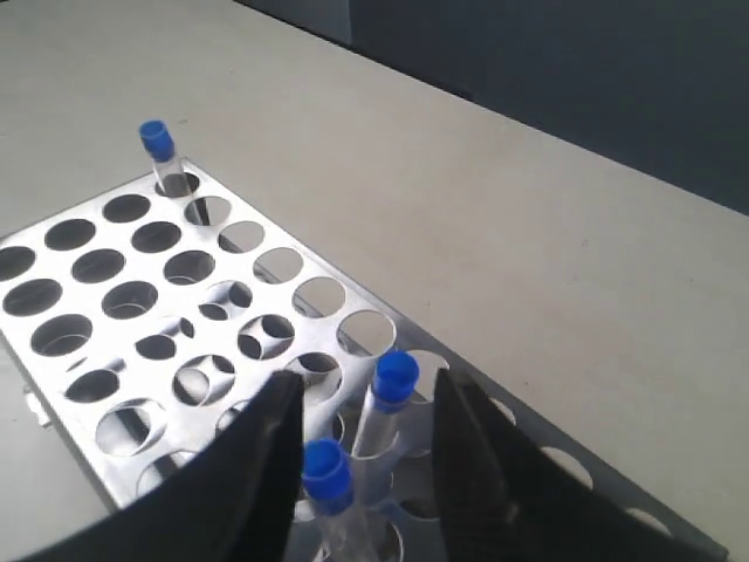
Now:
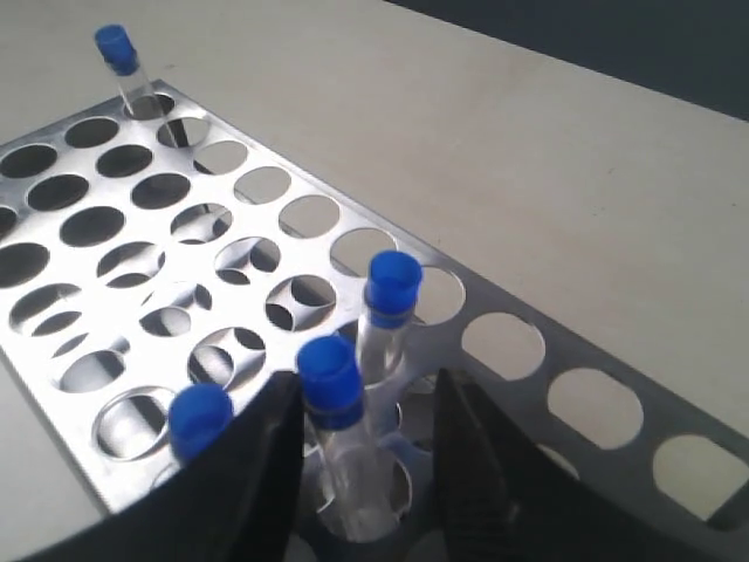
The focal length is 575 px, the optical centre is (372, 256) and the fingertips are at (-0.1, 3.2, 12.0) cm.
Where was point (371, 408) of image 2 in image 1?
[366, 480]
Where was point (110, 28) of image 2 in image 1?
[153, 123]
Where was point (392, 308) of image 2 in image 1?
[393, 399]
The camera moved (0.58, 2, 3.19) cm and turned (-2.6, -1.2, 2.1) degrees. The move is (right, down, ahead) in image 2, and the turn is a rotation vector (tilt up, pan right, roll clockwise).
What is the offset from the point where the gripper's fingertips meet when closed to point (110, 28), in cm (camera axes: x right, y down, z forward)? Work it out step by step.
Match in image 1: (153, 123)
Lens distortion: small
Without the rotation = (153, 123) rotated by (2.6, 1.2, -2.1) degrees = (159, 104)
Parallax in y = 104 - 28 = 76 px
Pixels from centre = 104 - 256 = -152 px
Depth = (focal length * move down - pixels from centre * move ahead) / parallax = (575 * 2 - (-152) * 3.19) / 76 = (1150 - (-484.88)) / 76 = 1634.88 / 76 = 21.5 cm
Right of the camera ~ -9.7 cm
Down from the camera ~ -8.4 cm
From the fingertips = (right, down, depth) - fingertips = (-9.7, -8.4, 21.5) - (-0.1, 3.2, 12.0) = (-9.6, -11.6, 9.5) cm
Would the fingertips close on that exact spot? no
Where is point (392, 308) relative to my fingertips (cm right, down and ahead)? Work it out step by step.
Match in image 1: (393, 399)
Lens distortion: small
Without the rotation = (393, 399) rotated by (2.6, 1.2, -2.1) degrees = (410, 371)
Parallax in y = 371 - 308 = 63 px
Pixels from centre = 371 - 256 = 115 px
Depth = (focal length * move down - pixels from centre * move ahead) / parallax = (575 * 2 - 115 * 3.19) / 63 = (1150 - 366.85) / 63 = 783.15 / 63 = 12.4 cm
Right of the camera = (x - centre x) * depth / focal length = (392 - 372) * 12.4 / 575 = 0.4 cm
Down from the camera = (y - centre y) * depth / focal length = (308 - 256) * 12.4 / 575 = 1.1 cm
From the fingertips = (right, down, depth) - fingertips = (0.4, 1.1, 12.4) - (-0.1, 3.2, 12.0) = (0.5, -2.1, 0.4) cm
Would the fingertips close on that exact spot? no
